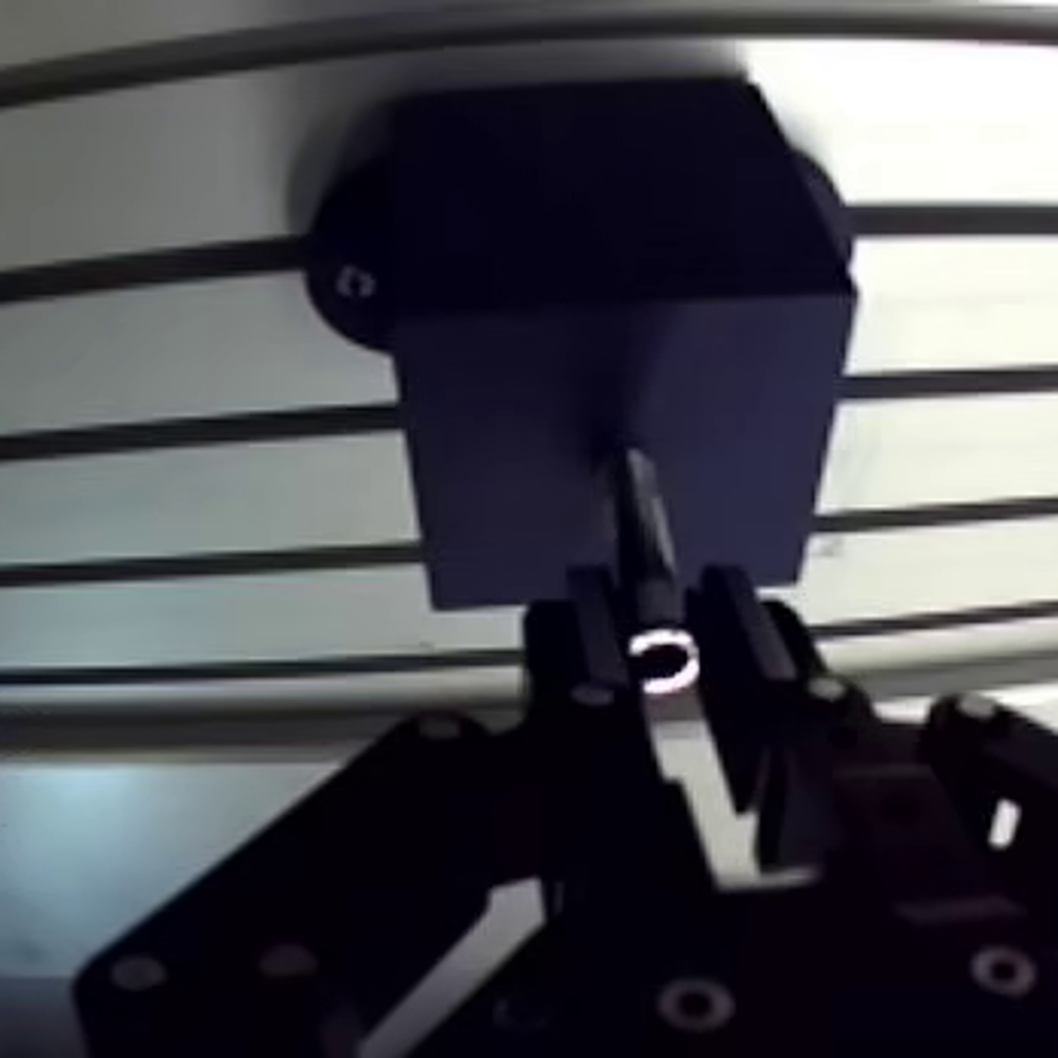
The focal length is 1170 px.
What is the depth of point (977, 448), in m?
0.30
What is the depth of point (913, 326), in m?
0.27
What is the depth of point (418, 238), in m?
0.19
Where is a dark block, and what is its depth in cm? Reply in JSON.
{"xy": [624, 293], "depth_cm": 18.1}
